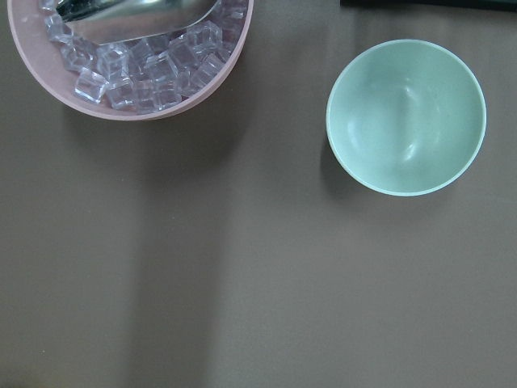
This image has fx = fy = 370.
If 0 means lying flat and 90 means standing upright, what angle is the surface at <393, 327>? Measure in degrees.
0 degrees.

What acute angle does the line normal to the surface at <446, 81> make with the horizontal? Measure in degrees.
24 degrees.

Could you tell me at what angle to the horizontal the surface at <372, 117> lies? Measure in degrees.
3 degrees.

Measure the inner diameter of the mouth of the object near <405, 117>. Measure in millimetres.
129 millimeters.

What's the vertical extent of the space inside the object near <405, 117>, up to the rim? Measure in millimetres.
49 millimeters.

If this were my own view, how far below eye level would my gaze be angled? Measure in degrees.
87 degrees.

